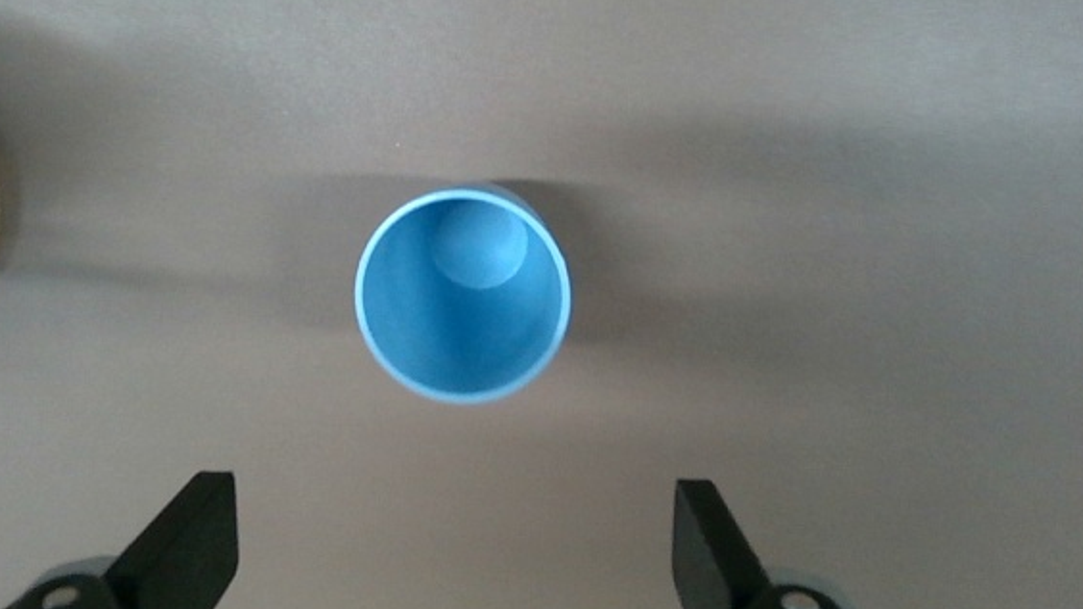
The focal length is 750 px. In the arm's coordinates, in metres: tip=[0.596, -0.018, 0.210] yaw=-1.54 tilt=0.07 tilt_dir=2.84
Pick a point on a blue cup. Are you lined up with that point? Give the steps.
Blue cup: at (461, 273)
Where the gripper would land: (491, 306)
Gap right in the image ≈ -0.016 m
Gap up in the image ≈ 0.012 m
Image right, in the arm's axes = (cos(yaw), sin(yaw)) = (cos(-1.54), sin(-1.54)) = (0.031, -1.000)
Image up, in the arm's axes = (-sin(yaw), cos(yaw)) = (1.000, 0.031)
Move = gap right × image right + gap up × image up = -0.016 × (0.031, -1.000) + 0.012 × (1.000, 0.031) = (0.012, 0.016) m
Target = tip + move = (0.596, -0.018) + (0.012, 0.016) = (0.608, -0.002) m
Length of the move = √(0.012² + 0.016²) = 0.02000 m
Lined up (within 0.02 m)? 0.02000 ≥ 0.02, so no
